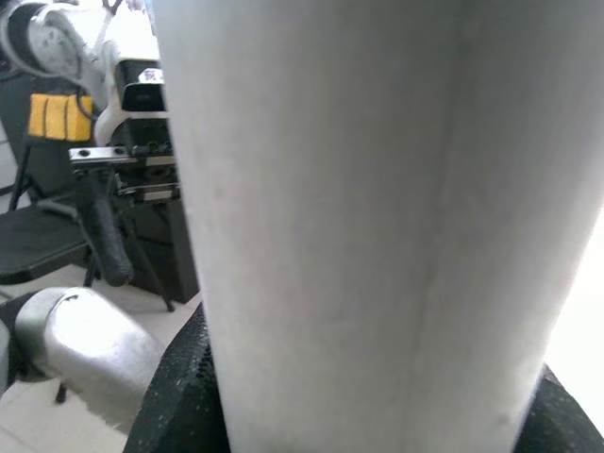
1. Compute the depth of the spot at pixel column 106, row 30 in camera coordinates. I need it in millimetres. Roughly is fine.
about 249 millimeters
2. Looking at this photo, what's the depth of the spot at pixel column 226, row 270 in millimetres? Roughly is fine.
about 54 millimeters
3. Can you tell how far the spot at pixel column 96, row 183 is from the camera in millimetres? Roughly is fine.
about 206 millimeters
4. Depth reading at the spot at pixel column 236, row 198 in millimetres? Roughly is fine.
about 48 millimeters
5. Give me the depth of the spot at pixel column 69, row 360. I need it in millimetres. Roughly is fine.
about 308 millimeters
